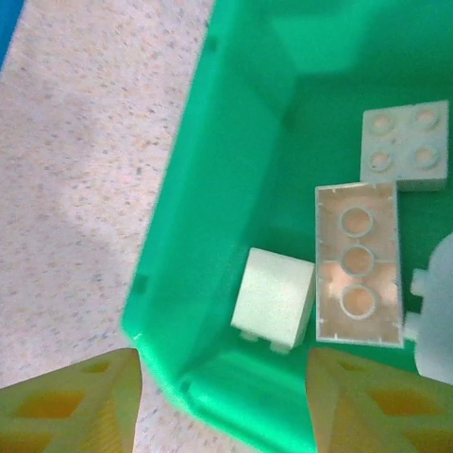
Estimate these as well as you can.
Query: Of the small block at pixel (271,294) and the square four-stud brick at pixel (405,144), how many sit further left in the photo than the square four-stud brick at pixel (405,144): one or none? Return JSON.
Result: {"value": "one"}
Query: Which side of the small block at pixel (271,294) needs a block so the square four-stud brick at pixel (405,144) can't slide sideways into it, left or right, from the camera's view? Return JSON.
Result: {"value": "right"}
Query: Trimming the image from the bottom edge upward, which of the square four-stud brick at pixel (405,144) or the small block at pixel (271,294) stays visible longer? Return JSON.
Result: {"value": "the square four-stud brick"}
